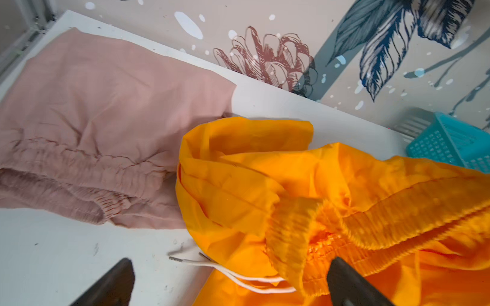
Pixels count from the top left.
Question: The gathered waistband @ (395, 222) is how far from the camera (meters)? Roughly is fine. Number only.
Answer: 0.20

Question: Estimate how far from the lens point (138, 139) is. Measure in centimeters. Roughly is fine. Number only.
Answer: 26

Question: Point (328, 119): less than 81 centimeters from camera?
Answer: Yes

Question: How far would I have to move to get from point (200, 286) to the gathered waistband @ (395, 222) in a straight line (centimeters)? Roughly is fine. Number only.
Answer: 22

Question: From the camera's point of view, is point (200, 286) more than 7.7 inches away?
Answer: Yes

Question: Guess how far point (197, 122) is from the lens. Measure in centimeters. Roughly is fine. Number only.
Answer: 30

